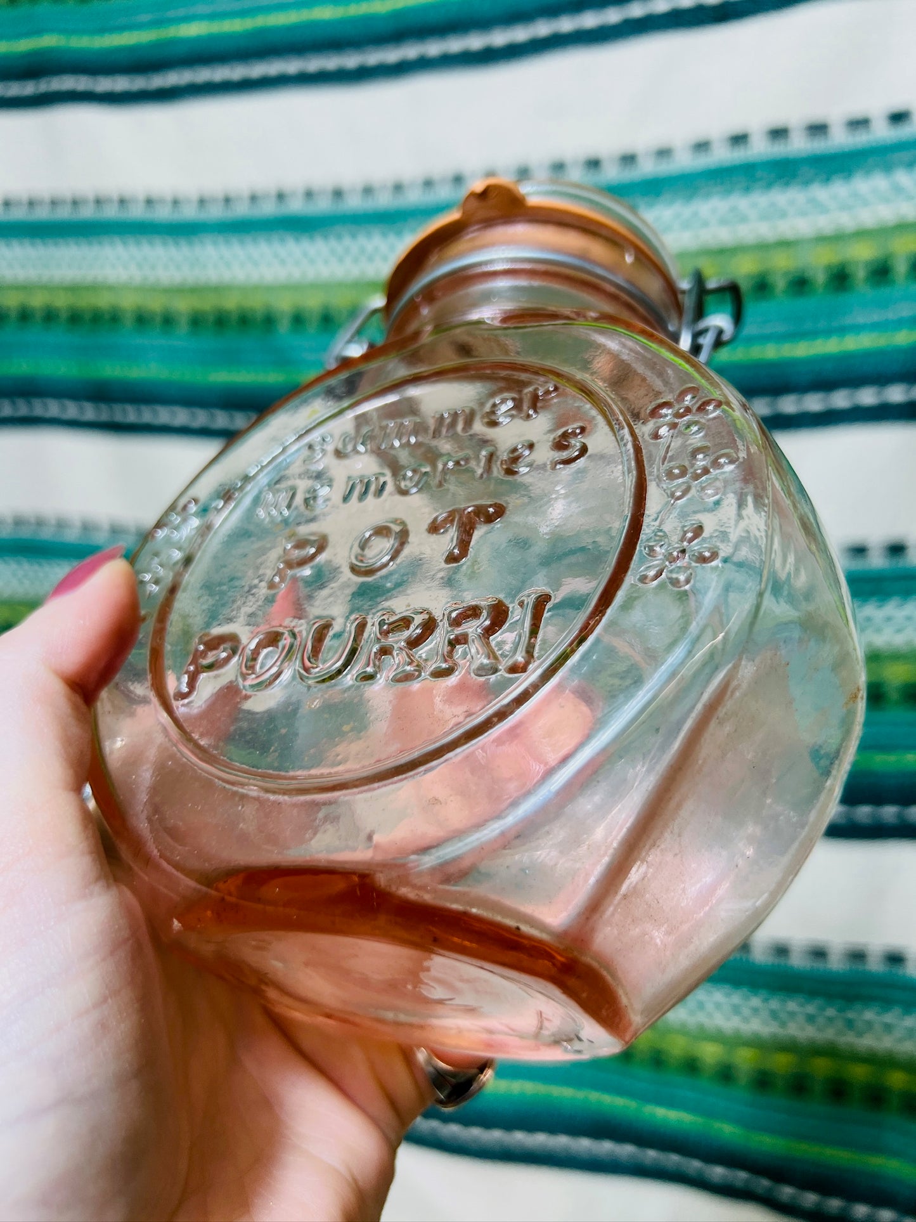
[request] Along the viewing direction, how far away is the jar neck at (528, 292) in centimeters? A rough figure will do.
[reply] about 27 cm
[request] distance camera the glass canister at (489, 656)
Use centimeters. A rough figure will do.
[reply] about 21 cm
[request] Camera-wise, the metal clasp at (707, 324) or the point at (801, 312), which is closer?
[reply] the metal clasp at (707, 324)
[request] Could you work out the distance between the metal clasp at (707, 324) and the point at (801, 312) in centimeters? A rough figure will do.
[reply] about 7 cm
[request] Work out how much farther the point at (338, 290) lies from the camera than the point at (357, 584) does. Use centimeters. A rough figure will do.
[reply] about 15 cm
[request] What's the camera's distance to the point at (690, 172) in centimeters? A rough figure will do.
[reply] about 35 cm
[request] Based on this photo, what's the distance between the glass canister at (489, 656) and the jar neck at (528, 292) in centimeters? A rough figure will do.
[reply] about 9 cm
